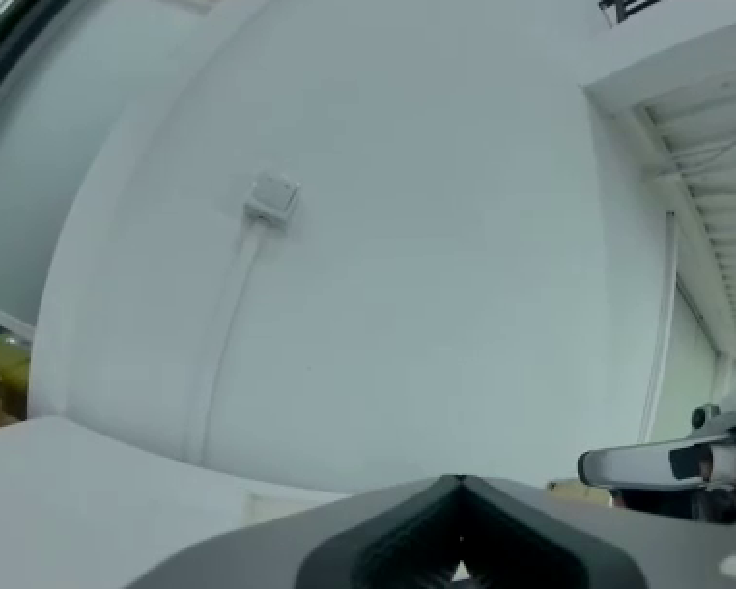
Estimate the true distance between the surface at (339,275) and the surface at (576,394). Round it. Estimated: 93 cm.
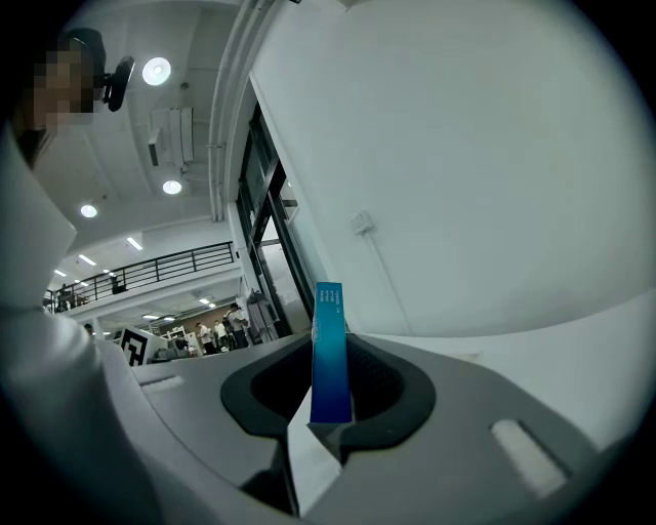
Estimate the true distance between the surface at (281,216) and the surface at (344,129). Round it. Estimated: 159 cm.
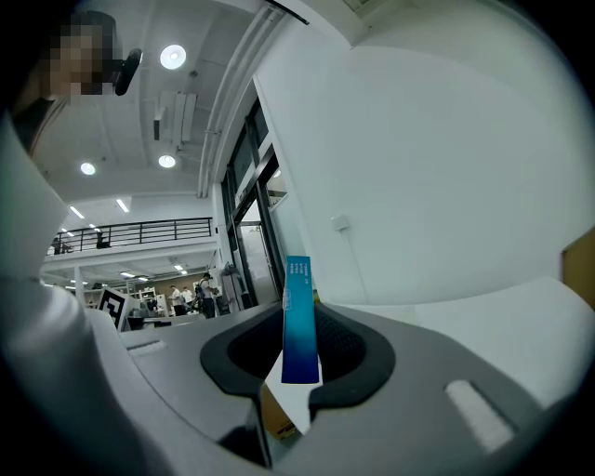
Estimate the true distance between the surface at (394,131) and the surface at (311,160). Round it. Estimated: 60 cm.
